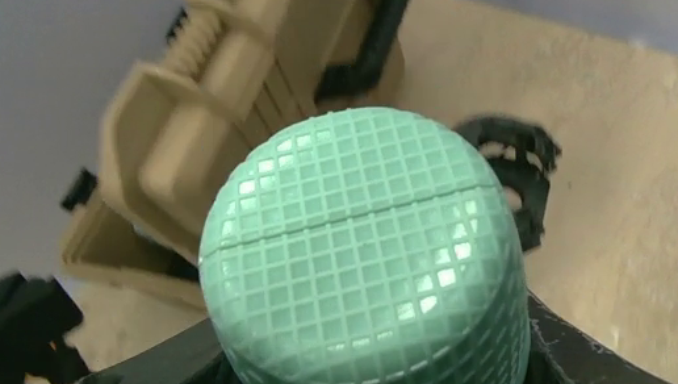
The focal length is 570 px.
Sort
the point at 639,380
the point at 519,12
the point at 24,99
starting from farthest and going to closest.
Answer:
the point at 519,12
the point at 24,99
the point at 639,380

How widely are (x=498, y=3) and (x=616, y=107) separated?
278mm

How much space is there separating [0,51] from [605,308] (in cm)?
70.1

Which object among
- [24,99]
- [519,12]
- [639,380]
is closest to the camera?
[639,380]

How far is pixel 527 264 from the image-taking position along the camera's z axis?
619 mm

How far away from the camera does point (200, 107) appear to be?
1.079 ft

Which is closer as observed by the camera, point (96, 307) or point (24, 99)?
point (24, 99)

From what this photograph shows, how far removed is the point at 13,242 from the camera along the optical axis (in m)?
0.765

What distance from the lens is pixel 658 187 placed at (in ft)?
1.991

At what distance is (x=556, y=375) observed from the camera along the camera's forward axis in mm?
73

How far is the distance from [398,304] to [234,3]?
32.5 centimetres

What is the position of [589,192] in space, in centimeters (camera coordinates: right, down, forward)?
(29.7, 0.1, 63.3)

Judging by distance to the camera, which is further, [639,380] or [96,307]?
[96,307]

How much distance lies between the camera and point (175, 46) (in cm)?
33.6

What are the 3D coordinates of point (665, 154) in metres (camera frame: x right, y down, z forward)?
(0.391, -0.045, 0.622)

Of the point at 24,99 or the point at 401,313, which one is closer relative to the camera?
the point at 401,313

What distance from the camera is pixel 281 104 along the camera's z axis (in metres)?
0.382

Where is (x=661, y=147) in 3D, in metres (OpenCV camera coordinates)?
(0.389, -0.053, 0.627)

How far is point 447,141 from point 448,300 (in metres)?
0.026

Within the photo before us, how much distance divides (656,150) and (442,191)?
0.662 meters

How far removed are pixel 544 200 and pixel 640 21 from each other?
468mm

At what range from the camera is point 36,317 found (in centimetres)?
40.3

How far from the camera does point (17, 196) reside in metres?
0.744
